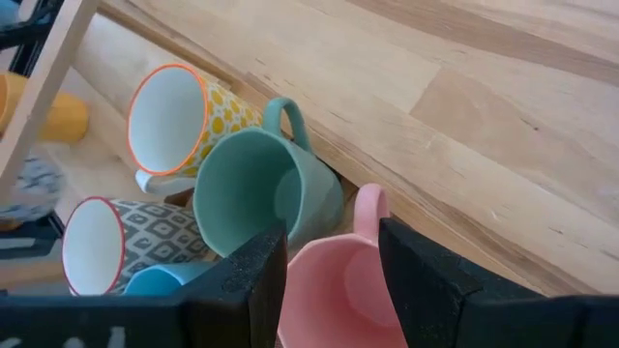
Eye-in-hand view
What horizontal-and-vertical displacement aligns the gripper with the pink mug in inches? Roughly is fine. About 1 in right and 5 in down.
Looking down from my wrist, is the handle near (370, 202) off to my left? no
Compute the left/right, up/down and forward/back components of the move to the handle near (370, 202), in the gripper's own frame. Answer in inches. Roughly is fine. It's 1 in right, 1 in down and 3 in forward in the gripper's frame.
